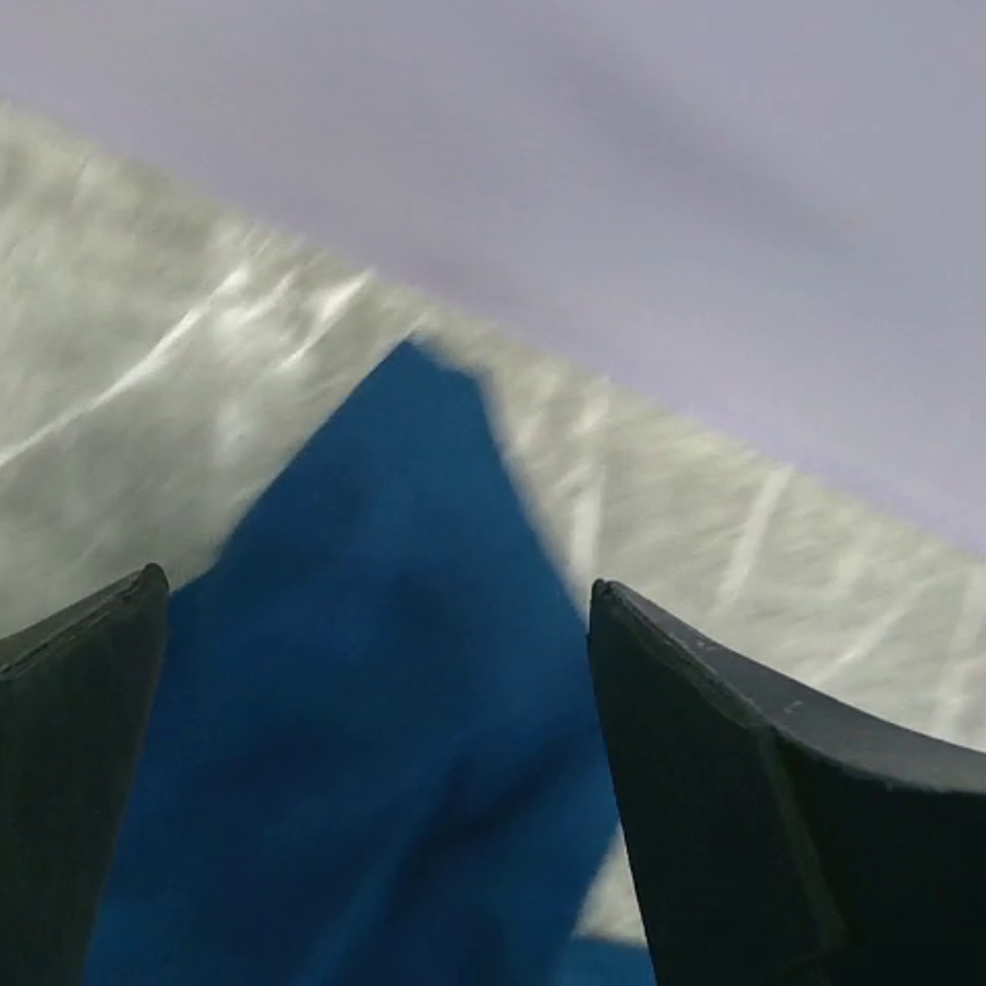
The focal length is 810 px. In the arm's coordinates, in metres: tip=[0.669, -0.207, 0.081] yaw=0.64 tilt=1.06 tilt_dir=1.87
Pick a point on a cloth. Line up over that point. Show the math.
Cloth: at (372, 795)
Going straight down, the gripper lands at: (266, 586)
Offset right in the image ≈ 0.031 m
Offset up in the image ≈ -0.055 m
Image right, in the arm's axes = (cos(yaw), sin(yaw)) = (cos(0.64), sin(0.64)) = (0.802, 0.597)
Image up, in the arm's axes = (-sin(yaw), cos(yaw)) = (-0.597, 0.802)
Move = offset right × image right + offset up × image up = 0.031 × (0.802, 0.597) + (-0.055) × (-0.597, 0.802) = (0.058, -0.026) m
New position = tip + move = (0.669, -0.207) + (0.058, -0.026) = (0.727, -0.233) m
Distance to move = √(0.058² + (-0.026)²) = 0.064 m
Lined up already (within 0.02 m)? 0.064 ≥ 0.02, so no
